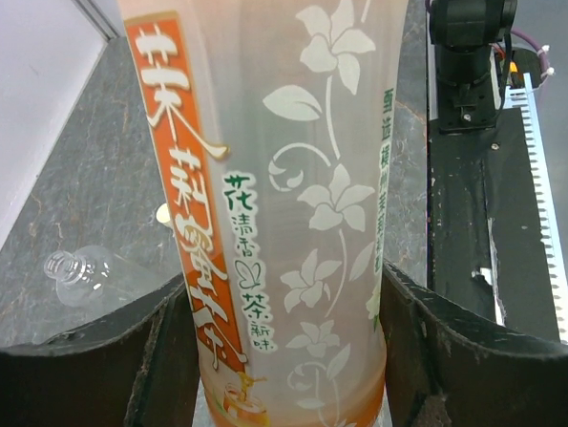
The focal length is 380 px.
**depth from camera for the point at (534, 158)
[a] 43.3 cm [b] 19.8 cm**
[a]

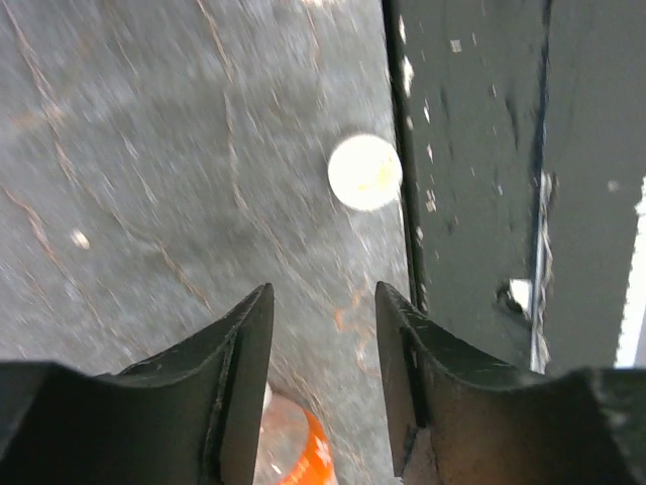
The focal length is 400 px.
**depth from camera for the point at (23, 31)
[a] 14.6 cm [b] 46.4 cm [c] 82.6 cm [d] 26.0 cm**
[a]

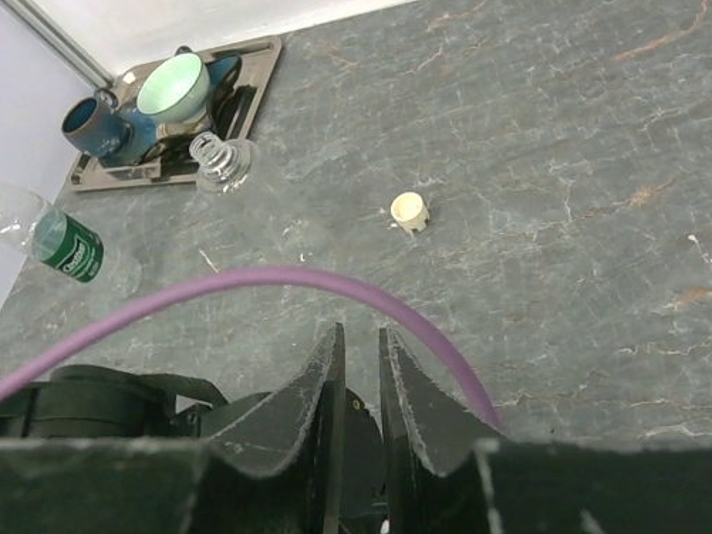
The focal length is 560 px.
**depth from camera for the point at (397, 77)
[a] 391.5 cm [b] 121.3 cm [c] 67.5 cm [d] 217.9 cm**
[c]

